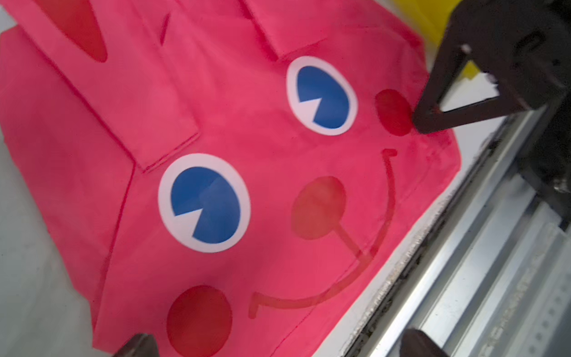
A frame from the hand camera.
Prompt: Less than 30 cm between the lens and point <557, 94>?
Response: yes

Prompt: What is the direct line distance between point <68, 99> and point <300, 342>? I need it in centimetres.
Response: 19 cm

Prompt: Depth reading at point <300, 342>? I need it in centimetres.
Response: 19 cm

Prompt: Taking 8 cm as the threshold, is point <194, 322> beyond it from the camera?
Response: yes

